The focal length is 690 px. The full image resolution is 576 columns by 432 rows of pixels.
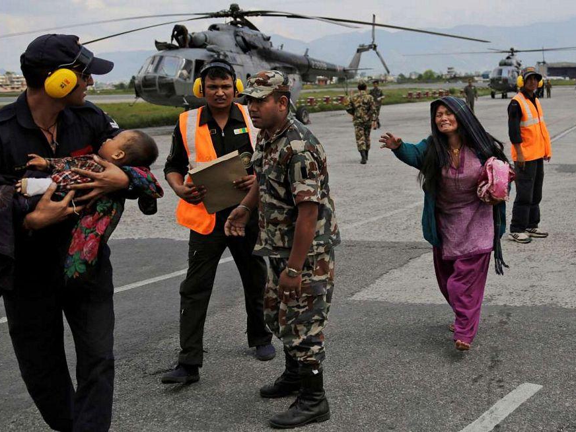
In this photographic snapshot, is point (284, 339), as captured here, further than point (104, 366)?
Yes

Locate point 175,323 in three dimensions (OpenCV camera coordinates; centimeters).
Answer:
(-93, 89, 569)

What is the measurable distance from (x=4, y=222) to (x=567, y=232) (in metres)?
7.12

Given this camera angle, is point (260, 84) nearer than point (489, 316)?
Yes

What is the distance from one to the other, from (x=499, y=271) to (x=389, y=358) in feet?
4.14

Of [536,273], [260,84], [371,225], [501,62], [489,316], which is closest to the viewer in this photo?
[260,84]

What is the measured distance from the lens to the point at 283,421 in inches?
151

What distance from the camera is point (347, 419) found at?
153 inches

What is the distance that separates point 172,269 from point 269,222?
383cm

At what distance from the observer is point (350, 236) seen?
28.4ft

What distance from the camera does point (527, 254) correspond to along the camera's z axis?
750 cm

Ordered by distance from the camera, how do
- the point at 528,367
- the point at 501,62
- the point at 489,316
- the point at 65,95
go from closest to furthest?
the point at 65,95, the point at 528,367, the point at 489,316, the point at 501,62

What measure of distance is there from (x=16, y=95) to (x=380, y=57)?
3697cm

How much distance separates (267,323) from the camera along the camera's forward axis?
410cm

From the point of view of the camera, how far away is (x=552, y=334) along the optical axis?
5.03 metres

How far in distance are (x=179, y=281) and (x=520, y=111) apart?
14.8ft

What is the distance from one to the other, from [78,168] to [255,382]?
2.02 metres

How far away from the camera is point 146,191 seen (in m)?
3.27

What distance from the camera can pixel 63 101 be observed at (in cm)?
315

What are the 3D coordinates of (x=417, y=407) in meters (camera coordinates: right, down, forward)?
(0.74, 1.10, 3.97)

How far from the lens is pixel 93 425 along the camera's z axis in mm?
3259

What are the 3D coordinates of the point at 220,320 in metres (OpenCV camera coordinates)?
(-0.56, 0.87, 5.70)

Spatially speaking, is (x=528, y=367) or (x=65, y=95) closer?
(x=65, y=95)
